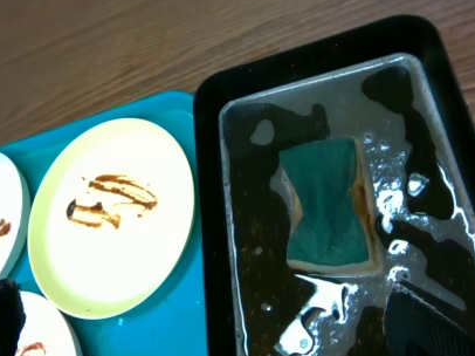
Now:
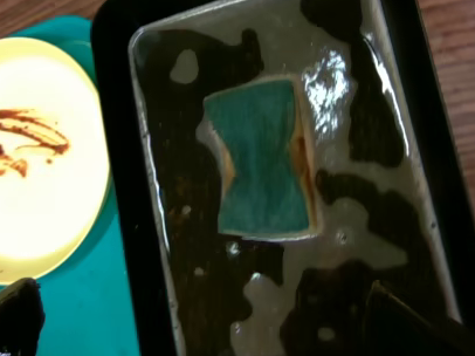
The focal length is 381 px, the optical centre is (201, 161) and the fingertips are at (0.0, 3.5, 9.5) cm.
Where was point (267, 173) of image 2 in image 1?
[331, 211]
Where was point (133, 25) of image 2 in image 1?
[225, 98]
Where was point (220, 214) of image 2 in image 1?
[288, 250]
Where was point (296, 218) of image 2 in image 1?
[357, 250]
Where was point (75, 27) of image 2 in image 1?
[180, 100]
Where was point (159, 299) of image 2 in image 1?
[228, 325]
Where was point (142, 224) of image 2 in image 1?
[219, 253]
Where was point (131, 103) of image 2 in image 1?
[218, 157]
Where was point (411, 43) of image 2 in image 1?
[455, 112]
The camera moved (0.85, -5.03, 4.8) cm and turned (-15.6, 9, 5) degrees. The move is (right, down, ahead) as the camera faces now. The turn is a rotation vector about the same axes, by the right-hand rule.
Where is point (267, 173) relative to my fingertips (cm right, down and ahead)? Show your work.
Same point in image 1: (331, 211)
Lens distortion: small
With the camera's turn undone = (331, 211) rotated by (15.6, -9, -5) degrees = (267, 98)
Shift in y = 98 - 173 = -75 px
Pixels from centre = 98 - 161 = -63 px
Depth = (focal length * move down - pixels from centre * move ahead) / shift = (381 * (-5.03) - (-63) * 4.8) / (-75) = (-1916.43 - (-302.4)) / (-75) = -1614.03 / (-75) = 21.5 cm
Right of the camera = (x - centre x) * depth / focal length = (267 - 201) * 21.5 / 381 = 3.7 cm
Down from the camera = (y - centre y) * depth / focal length = (173 - 161) * 21.5 / 381 = 0.7 cm
Offset = (right, down, depth) - fingertips = (3.7, 0.7, 21.5) - (0.0, 3.5, 9.5) = (3.7, -2.8, 12.0) cm
Between the fingers? no
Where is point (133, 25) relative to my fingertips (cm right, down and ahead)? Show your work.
Same point in image 1: (225, 98)
Lens distortion: small
With the camera's turn undone = (225, 98) rotated by (15.6, -9, -5) degrees = (153, -16)
Shift in y = -16 - 25 = -41 px
Pixels from centre = -16 - 161 = -177 px
Depth = (focal length * move down - pixels from centre * move ahead) / shift = (381 * (-5.03) - (-177) * 4.8) / (-41) = (-1916.43 - (-849.6)) / (-41) = -1066.83 / (-41) = 26.0 cm
Right of the camera = (x - centre x) * depth / focal length = (133 - 201) * 26.0 / 381 = -4.6 cm
Down from the camera = (y - centre y) * depth / focal length = (25 - 161) * 26.0 / 381 = -9.3 cm
Offset = (right, down, depth) - fingertips = (-4.6, -9.3, 26.0) - (0.0, 3.5, 9.5) = (-4.6, -12.8, 16.5) cm
Between the fingers? no
